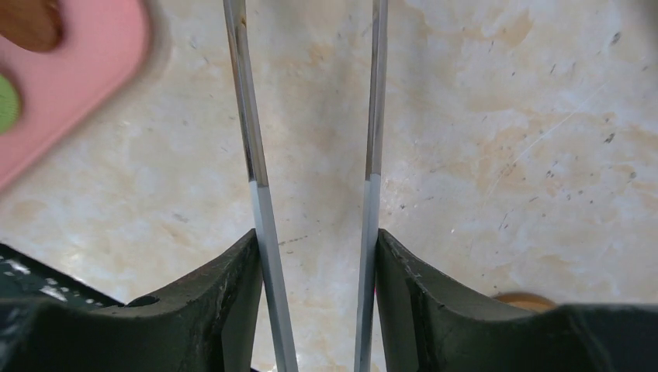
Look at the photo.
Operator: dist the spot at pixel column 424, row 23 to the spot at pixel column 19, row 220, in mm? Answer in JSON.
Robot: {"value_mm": 282}
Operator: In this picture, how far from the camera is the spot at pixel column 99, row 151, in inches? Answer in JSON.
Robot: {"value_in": 8.1}
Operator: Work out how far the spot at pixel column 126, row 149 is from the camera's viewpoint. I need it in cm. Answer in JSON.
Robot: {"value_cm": 20.6}
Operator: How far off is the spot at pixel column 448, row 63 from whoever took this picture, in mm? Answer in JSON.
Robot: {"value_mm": 193}
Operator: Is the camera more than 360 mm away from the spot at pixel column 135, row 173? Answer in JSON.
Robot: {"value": false}
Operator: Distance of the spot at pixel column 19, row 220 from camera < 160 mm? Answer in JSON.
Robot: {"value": false}
